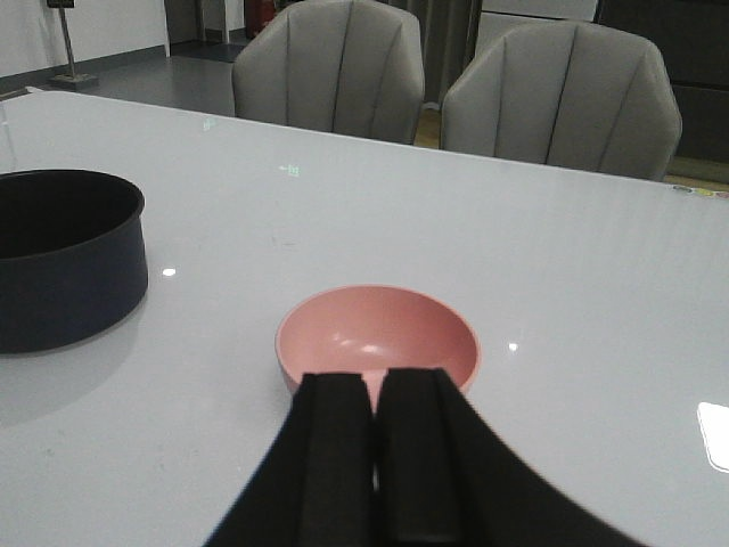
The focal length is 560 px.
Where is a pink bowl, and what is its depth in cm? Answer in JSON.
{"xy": [366, 329], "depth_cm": 42.0}
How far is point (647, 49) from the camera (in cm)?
115.8
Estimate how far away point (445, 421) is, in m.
0.10
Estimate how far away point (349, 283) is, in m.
0.54
